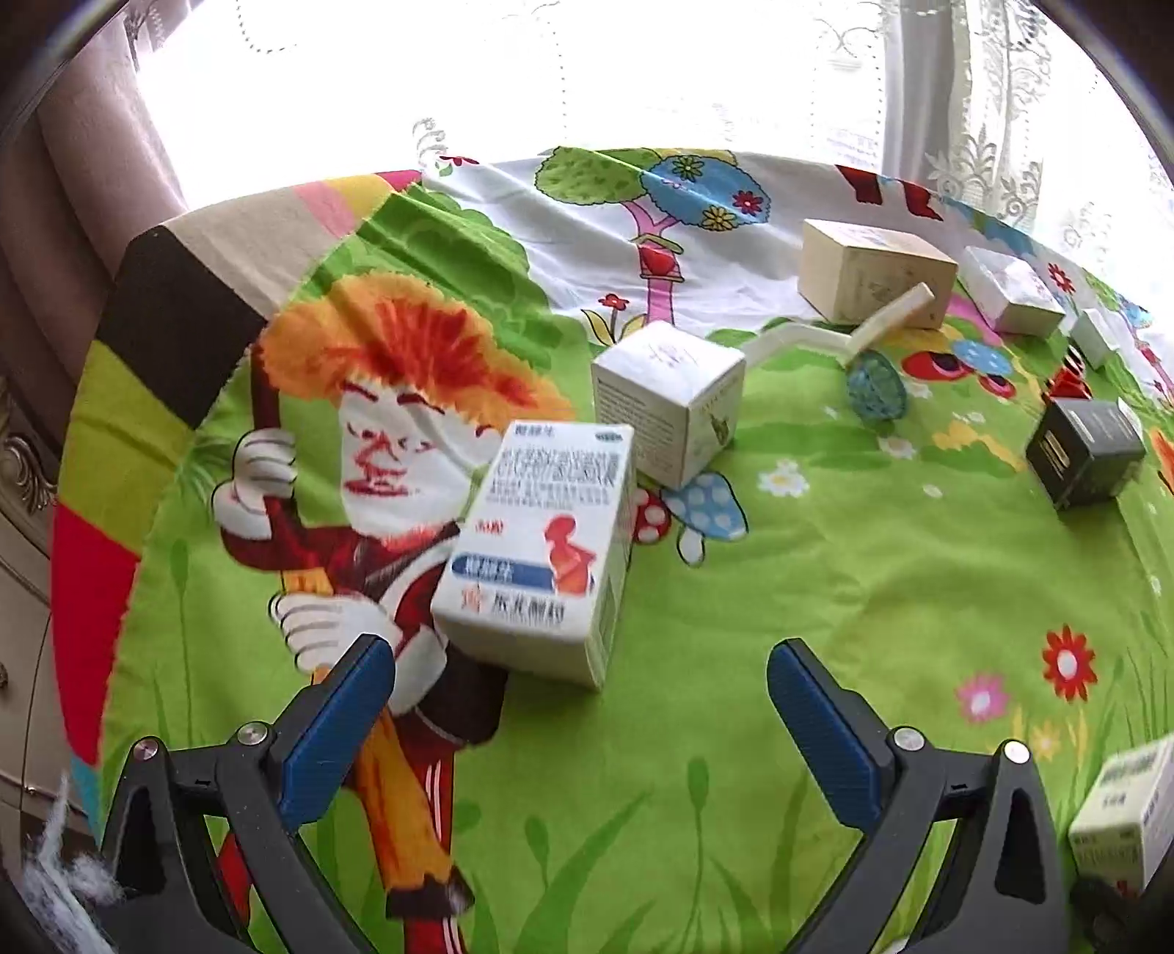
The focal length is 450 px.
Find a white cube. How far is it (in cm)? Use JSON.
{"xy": [666, 382], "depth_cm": 13.8}
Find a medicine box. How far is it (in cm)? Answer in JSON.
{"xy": [532, 584], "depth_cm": 10.5}
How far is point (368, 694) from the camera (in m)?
0.092
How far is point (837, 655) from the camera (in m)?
0.117
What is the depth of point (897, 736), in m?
0.064
